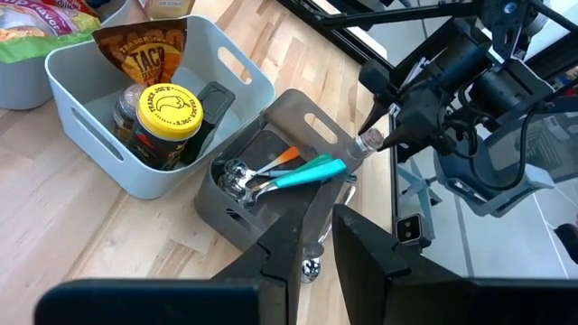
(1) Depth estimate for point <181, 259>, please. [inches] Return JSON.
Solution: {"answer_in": 11.0}
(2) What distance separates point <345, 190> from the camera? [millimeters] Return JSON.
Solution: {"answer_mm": 460}
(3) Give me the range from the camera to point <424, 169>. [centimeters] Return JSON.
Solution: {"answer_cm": 199.6}
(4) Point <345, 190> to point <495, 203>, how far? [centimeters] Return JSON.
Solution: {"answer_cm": 148.6}
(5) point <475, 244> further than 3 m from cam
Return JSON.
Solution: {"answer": false}
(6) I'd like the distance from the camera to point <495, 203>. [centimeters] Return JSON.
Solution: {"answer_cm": 154.6}
